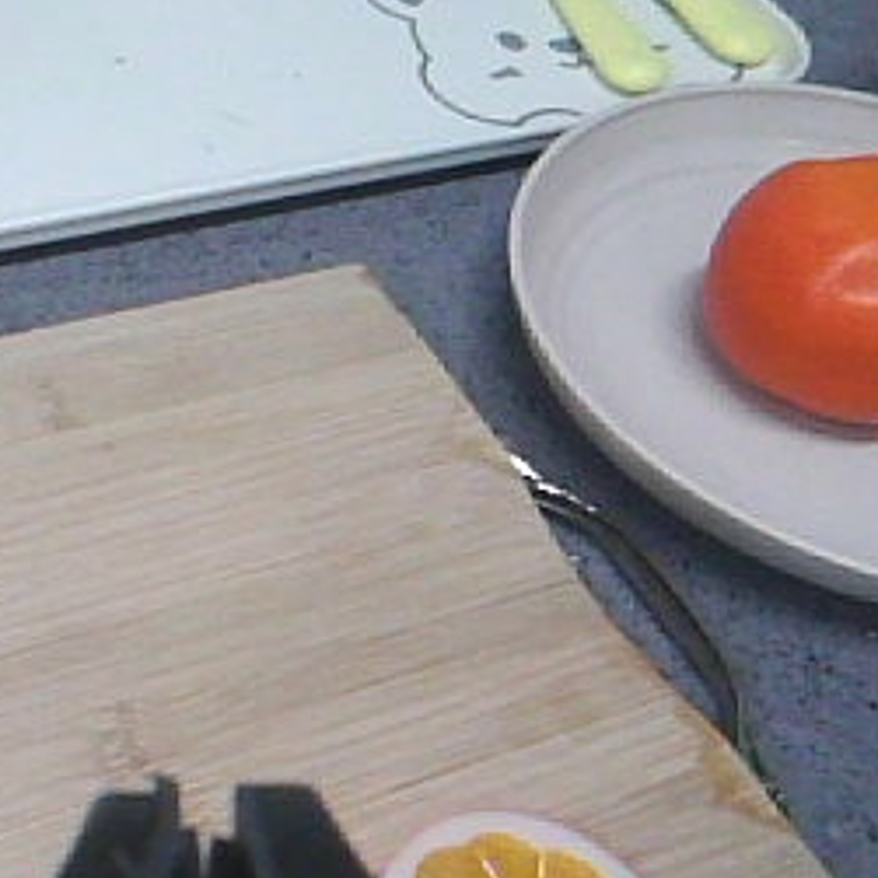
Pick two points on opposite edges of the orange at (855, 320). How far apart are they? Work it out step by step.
Physical size ≈ 6.7 cm
Endpoints: (855, 159), (855, 421)
Size in the image = 421 - 159 = 262 px
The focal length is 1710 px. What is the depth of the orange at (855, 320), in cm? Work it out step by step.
Depth = focal length · physical size / size in the image = 1710 · 6.7 / 262 = 43.7 cm
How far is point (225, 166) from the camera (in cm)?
49.1
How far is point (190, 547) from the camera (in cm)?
37.6
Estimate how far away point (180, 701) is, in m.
0.348
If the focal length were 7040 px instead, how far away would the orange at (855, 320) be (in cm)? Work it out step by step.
Depth = focal length · physical size / size in the image = 7040 · 6.7 / 262 = 180.0 cm
